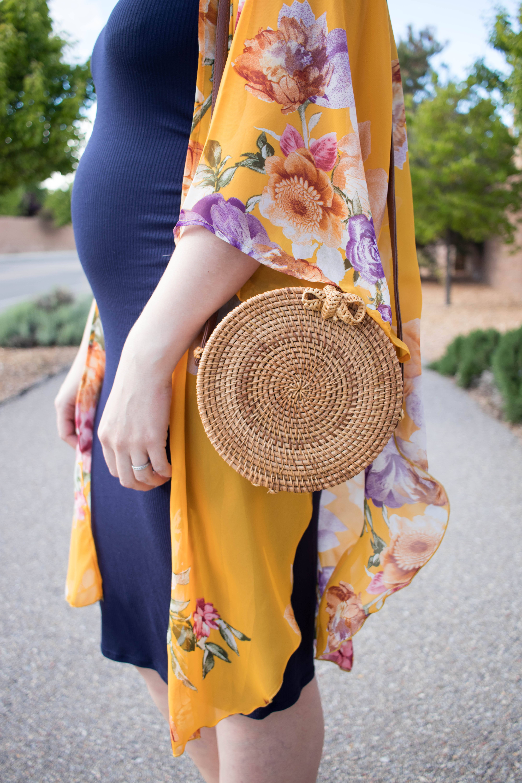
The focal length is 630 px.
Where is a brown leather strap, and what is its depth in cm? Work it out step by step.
Pixel: (393, 231)
Opposite edges: (391, 131), (399, 339)
Apparent size = sqrt((399 - 391)**2 + (339 - 131)**2) = 208 px
True size ~ 22.4 cm
Depth = focal length * true size / apparent size = 630 * 22.4 / 208 = 67.8 cm
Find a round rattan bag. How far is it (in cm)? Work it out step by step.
Pixel: (299, 389)
Opposite edges: (246, 477), (354, 295)
Apparent size = sqrt((354 - 246)**2 + (477 - 295)**2) = 212 px
True size ~ 19.3 cm
Depth = focal length * true size / apparent size = 630 * 19.3 / 212 = 57.4 cm
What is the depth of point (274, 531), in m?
0.667
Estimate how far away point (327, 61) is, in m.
0.585
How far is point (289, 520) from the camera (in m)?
0.677
